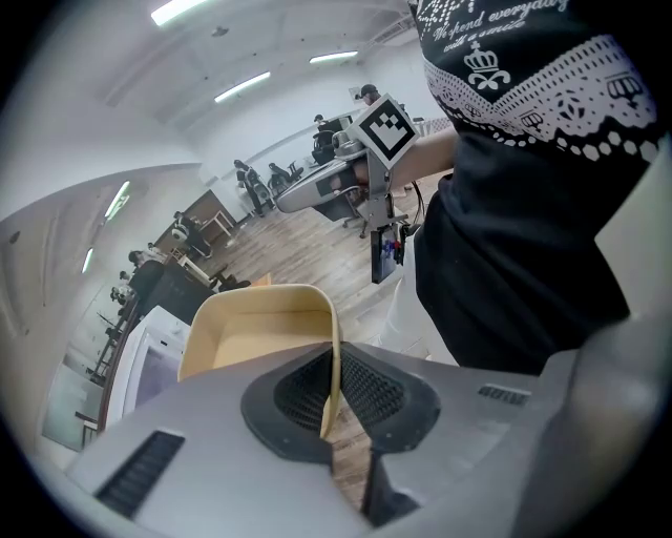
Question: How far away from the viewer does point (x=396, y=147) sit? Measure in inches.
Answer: 6.1 in

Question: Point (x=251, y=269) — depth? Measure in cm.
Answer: 230.3 cm

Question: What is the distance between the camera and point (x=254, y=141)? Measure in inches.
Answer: 131.8 in

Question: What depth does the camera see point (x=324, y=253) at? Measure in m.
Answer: 1.854 m

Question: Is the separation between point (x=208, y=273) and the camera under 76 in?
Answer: no

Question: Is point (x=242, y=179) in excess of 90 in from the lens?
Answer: yes

